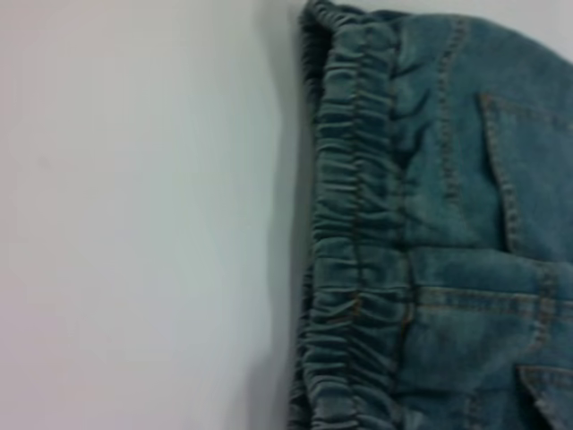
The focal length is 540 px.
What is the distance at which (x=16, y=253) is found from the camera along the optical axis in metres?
0.177

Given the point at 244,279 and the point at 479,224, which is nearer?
the point at 244,279

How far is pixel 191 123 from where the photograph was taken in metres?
0.227

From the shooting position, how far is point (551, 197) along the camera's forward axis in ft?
1.074

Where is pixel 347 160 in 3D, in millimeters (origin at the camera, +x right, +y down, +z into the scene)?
(31, -26, 253)

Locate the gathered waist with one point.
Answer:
[358,242]

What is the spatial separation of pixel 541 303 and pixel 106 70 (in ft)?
0.755

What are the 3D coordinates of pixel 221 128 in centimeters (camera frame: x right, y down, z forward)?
(-2.5, -3.8, 23.4)

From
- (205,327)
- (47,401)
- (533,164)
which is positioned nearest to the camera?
(47,401)

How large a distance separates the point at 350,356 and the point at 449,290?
60mm

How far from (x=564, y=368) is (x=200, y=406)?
0.623 ft

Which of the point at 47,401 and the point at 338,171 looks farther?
the point at 338,171

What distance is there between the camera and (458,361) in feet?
0.797

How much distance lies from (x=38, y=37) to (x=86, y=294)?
0.096 m

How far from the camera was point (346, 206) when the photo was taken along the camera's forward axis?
0.798 feet

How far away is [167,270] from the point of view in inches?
8.00

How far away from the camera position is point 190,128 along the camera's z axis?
22.6cm

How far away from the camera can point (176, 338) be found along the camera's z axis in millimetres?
198
